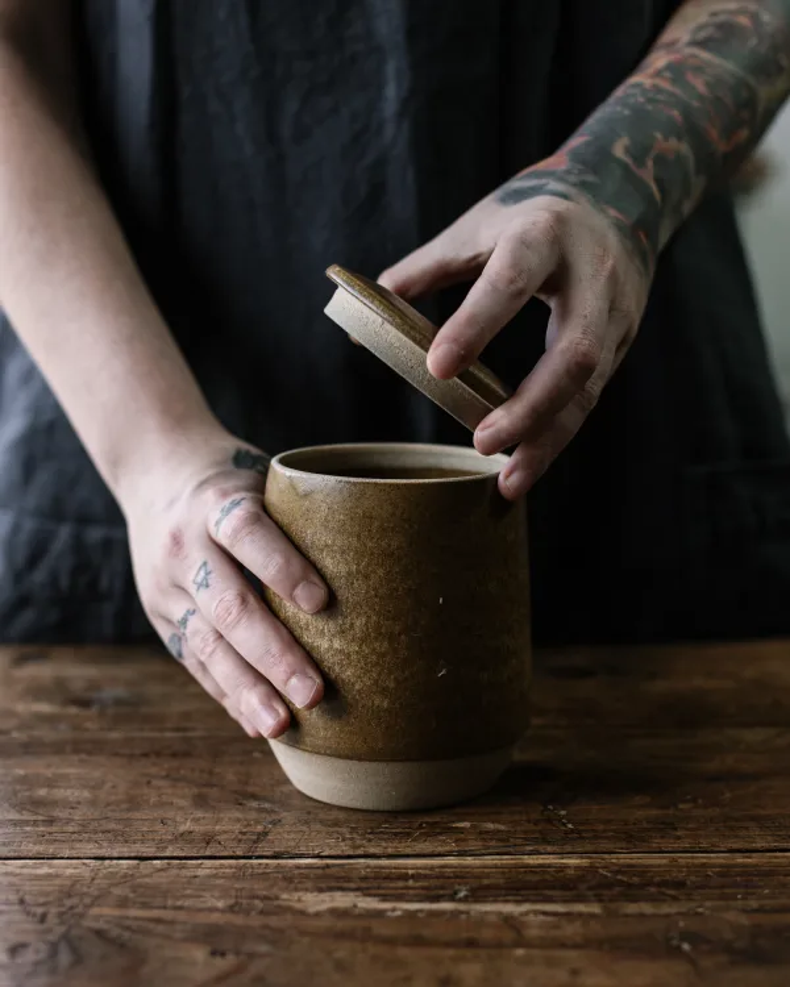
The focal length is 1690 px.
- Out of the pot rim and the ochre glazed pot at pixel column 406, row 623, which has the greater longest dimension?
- The ochre glazed pot
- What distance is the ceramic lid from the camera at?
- About 76.4cm
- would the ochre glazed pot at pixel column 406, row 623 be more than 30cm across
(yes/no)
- No
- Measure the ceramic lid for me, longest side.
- About 9.6cm
